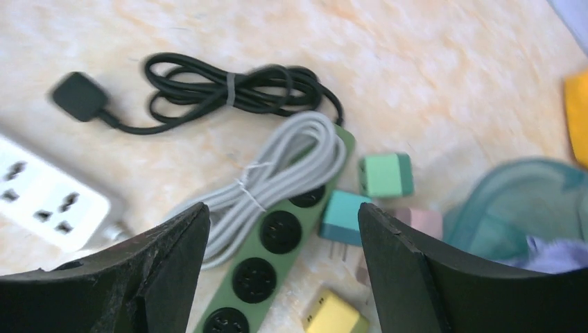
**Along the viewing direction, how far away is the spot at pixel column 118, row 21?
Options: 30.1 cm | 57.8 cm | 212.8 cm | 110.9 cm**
30.1 cm

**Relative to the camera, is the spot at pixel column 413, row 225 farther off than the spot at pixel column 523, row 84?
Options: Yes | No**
No

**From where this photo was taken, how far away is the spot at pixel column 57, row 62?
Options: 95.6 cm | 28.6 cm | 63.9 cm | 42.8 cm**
28.6 cm

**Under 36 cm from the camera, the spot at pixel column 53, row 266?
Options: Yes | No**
Yes

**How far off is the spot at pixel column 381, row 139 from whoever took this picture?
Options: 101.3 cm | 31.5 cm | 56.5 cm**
31.5 cm

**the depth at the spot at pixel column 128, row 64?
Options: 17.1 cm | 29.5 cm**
29.5 cm

